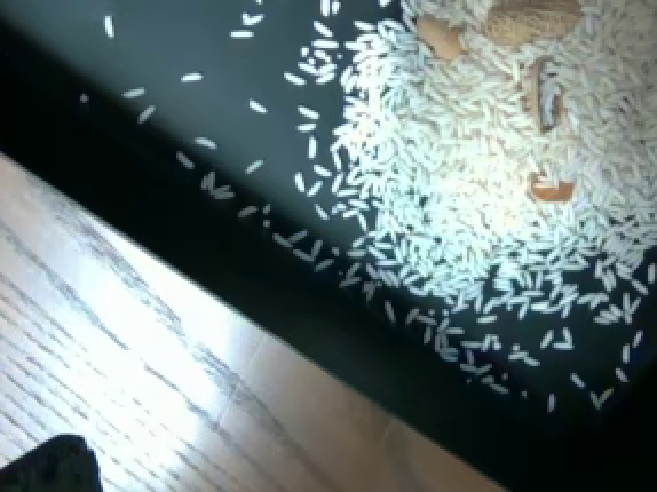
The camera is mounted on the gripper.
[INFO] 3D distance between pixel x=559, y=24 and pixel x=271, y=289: 11.6 cm
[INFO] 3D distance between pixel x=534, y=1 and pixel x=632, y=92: 4.1 cm
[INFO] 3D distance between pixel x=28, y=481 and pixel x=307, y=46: 15.8 cm
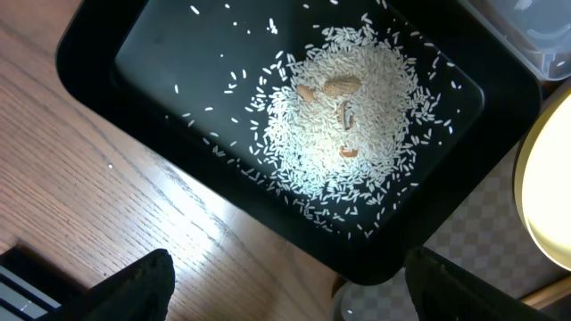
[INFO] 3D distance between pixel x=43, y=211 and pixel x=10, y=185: 3.1 cm
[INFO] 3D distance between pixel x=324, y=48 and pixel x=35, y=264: 30.4 cm
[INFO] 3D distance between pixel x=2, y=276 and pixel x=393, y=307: 33.8 cm
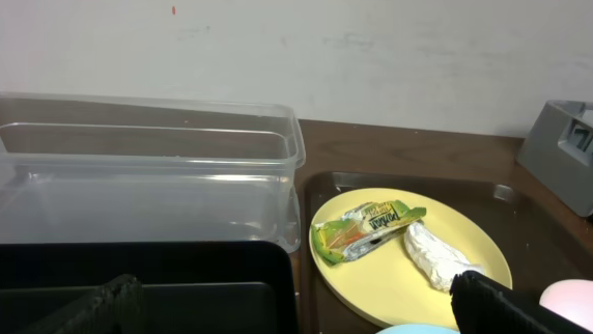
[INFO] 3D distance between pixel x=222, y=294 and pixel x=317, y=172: 22.3 cm
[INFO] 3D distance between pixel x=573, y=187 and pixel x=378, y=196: 27.3 cm
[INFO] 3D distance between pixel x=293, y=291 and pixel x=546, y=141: 46.1 cm
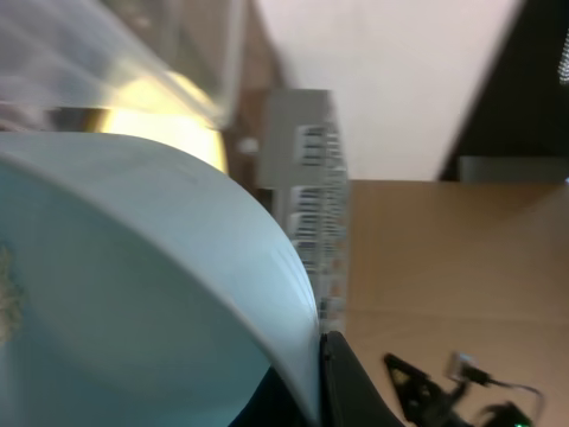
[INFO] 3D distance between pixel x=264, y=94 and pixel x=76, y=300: 51.6 cm
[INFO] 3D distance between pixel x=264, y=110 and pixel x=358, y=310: 73.1 cm
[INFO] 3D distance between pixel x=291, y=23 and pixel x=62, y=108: 44.7 cm
